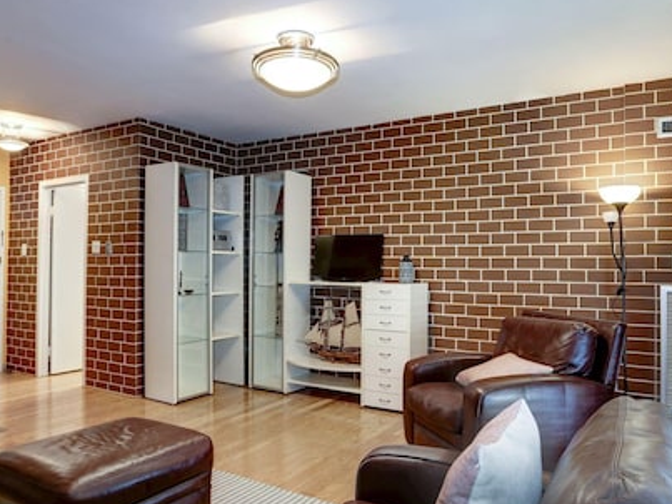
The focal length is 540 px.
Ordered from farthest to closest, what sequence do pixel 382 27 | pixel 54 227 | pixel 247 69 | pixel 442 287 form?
1. pixel 54 227
2. pixel 442 287
3. pixel 247 69
4. pixel 382 27

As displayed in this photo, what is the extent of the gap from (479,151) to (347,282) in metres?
1.53

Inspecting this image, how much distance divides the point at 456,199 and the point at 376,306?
3.59 ft

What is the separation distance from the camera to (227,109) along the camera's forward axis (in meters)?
4.43

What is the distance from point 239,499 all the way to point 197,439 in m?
0.60

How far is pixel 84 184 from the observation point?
5264 millimetres

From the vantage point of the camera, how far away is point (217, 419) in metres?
4.02

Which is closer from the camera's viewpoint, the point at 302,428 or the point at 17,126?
the point at 302,428

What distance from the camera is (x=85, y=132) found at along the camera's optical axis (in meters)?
5.15

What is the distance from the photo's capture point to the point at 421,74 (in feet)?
11.8

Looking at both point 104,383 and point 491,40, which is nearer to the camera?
point 491,40

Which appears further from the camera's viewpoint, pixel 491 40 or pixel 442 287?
pixel 442 287

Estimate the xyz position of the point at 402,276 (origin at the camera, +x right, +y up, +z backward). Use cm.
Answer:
(56, -20, -448)

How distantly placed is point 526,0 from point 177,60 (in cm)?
205

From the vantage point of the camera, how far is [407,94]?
3996 millimetres

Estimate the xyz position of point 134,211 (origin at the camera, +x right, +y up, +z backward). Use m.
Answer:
(-1.75, 0.35, -4.73)

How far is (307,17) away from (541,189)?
7.31 feet

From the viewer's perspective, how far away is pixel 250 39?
3.07m

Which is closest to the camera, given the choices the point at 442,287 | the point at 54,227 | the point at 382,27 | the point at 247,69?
the point at 382,27

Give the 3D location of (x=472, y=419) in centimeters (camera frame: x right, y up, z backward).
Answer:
(63, -77, -245)

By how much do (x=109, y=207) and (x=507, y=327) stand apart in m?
3.58

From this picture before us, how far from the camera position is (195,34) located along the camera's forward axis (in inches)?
118

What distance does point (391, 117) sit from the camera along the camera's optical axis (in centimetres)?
464
